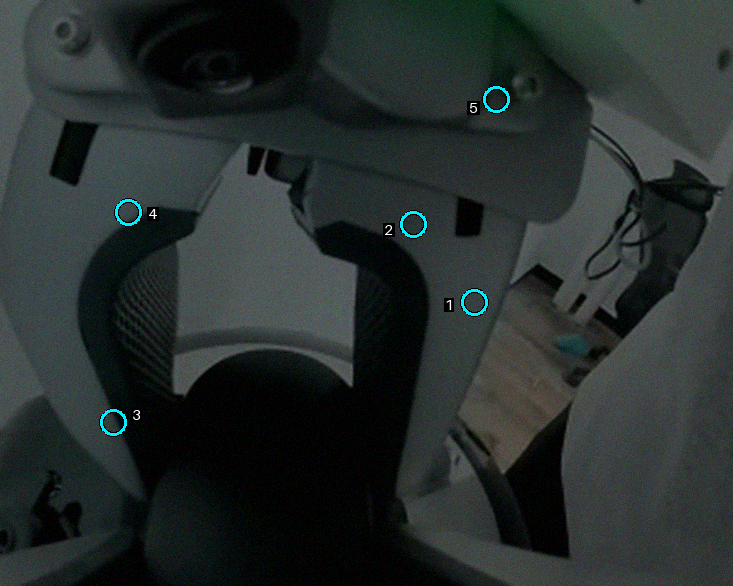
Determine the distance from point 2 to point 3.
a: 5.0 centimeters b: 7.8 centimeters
b
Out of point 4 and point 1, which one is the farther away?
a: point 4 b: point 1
b
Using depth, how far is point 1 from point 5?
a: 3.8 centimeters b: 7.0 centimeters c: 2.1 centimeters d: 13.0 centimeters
a
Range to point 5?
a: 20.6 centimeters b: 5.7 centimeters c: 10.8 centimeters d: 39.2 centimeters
b
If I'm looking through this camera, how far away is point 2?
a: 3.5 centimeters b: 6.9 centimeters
b
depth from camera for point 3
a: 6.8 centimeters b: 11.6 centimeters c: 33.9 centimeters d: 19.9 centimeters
a
